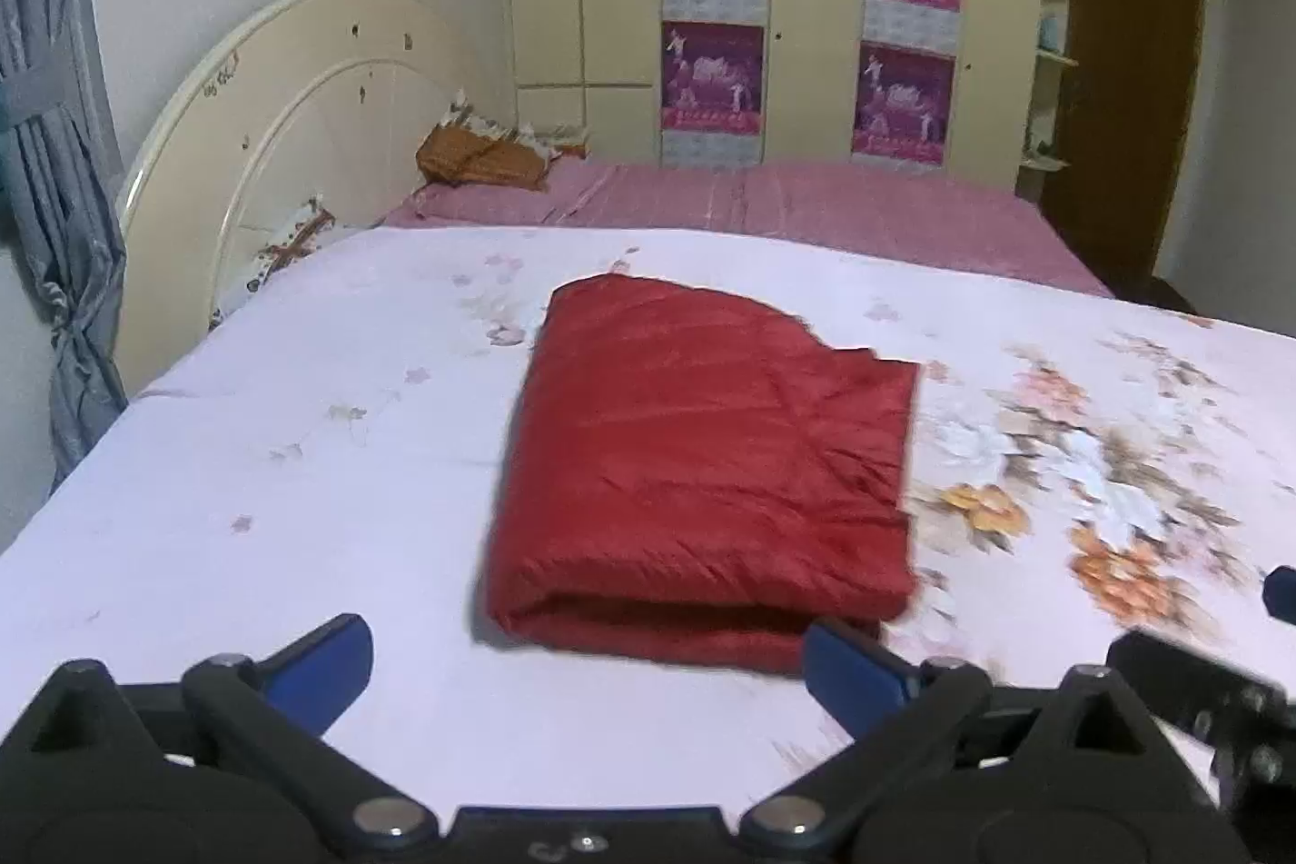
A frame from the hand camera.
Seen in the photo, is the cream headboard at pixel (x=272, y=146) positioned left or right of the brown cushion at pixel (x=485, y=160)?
left

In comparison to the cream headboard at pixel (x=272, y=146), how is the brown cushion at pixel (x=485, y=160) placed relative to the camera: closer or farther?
farther

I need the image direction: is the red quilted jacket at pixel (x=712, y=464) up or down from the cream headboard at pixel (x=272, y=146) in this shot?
down

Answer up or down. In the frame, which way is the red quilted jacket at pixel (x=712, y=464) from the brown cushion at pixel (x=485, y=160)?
down

